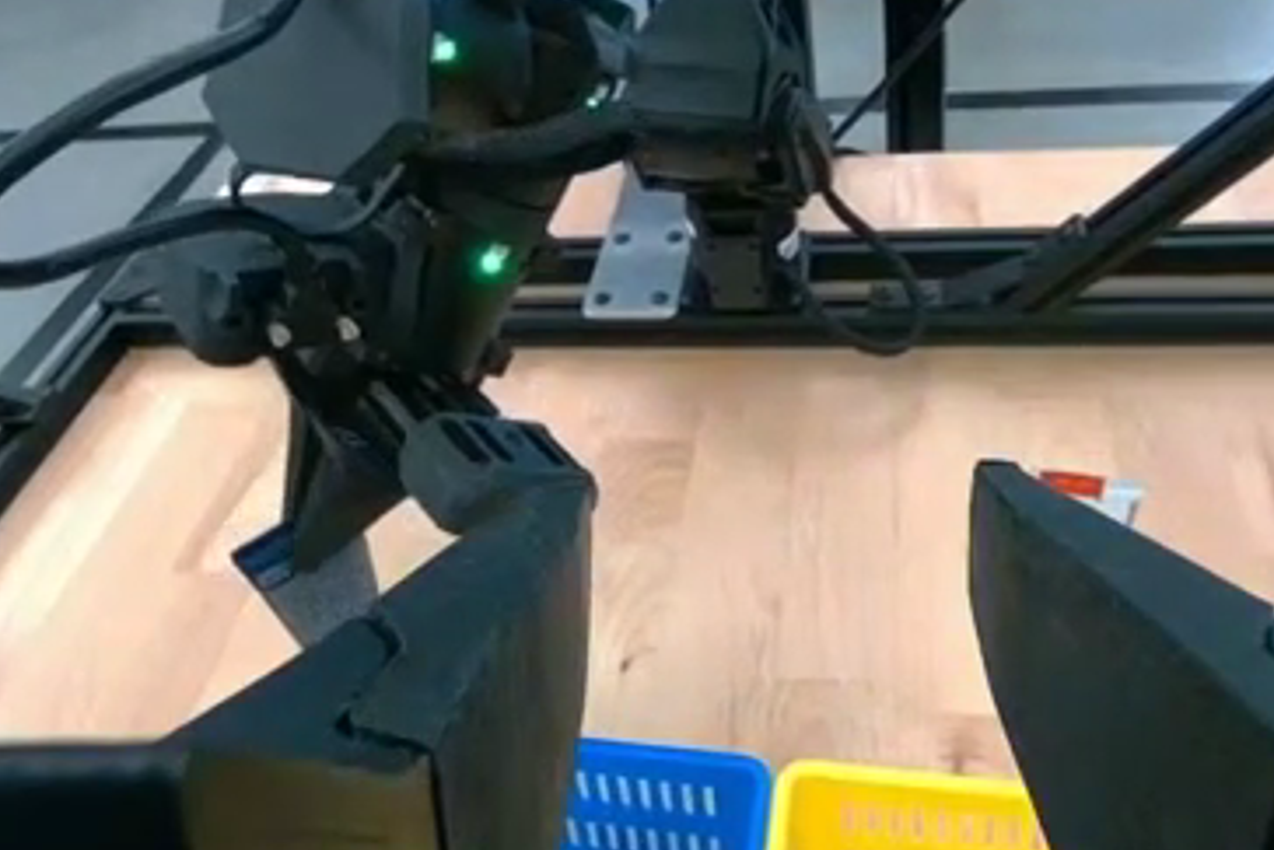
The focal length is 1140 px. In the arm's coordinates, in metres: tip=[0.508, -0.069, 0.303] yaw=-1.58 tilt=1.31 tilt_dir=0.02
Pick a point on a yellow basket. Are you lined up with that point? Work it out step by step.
Yellow basket: pixel (904, 844)
Going straight down, the gripper lands: below the picture
Gap right in the picture ≈ 0.032 m
Gap up in the picture ≈ 0.110 m
Picture right, in the arm's axes = (cos(yaw), sin(yaw)) = (cos(-1.58), sin(-1.58)) = (-0.009, -1.000)
Picture up, in the arm's axes = (-sin(yaw), cos(yaw)) = (1.000, -0.009)
Move = gap right * picture right + gap up * picture up = 0.032 * (-0.009, -1.000) + 0.110 * (1.000, -0.009) = (0.110, -0.033) m
New position = tip + move = (0.508, -0.069) + (0.110, -0.033) = (0.618, -0.102) m
Distance to move = sqrt(0.110^2 + (-0.033)^2) = 0.115 m
Lined up (within 0.02 m)? 0.115 >= 0.02, so no
